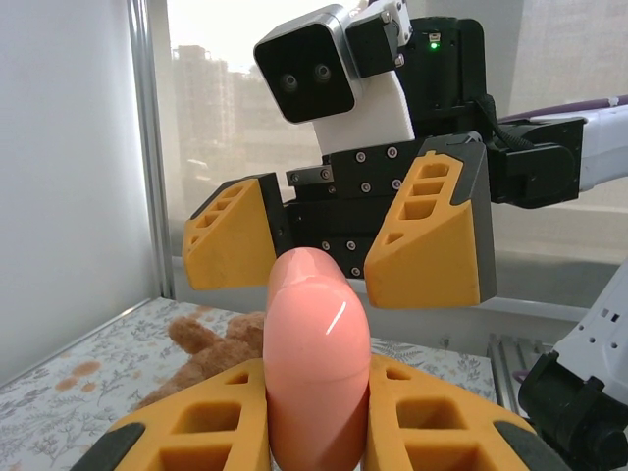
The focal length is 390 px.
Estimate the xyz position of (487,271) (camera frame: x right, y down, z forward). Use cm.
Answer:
(5.8, 1.2, 12.6)

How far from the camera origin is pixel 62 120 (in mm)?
682

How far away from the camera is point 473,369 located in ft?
2.07

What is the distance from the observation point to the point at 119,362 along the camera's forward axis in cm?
64.5

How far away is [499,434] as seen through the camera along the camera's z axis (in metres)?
0.06

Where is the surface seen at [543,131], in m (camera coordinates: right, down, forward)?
(0.156, -0.070, 0.257)

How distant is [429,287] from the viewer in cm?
11.4

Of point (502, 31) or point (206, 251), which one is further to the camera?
point (502, 31)

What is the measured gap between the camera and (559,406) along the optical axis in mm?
367

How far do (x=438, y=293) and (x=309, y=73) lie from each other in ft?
0.37

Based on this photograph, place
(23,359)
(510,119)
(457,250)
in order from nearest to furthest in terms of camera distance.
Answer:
(457,250) < (510,119) < (23,359)

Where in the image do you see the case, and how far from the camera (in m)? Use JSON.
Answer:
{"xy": [319, 363], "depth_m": 0.069}

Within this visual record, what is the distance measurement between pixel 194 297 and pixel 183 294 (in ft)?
0.10

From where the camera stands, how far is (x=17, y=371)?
0.66 metres

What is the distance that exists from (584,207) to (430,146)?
68.6cm

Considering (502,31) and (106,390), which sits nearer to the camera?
(106,390)

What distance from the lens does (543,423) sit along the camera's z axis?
38.2cm

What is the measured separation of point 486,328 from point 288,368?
796 mm
